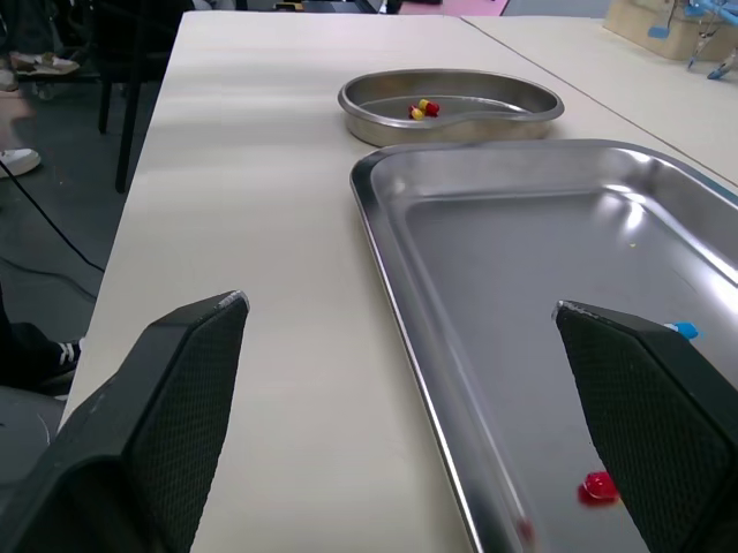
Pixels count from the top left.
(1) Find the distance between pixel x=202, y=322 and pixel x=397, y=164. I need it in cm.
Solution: About 19.9 cm.
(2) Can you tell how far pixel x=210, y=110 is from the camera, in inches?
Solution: About 14.2 in.
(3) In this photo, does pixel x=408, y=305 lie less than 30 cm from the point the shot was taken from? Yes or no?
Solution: Yes.
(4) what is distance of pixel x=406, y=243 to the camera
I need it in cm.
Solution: About 23.1 cm.
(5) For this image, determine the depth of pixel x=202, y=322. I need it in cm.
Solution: About 7.7 cm.
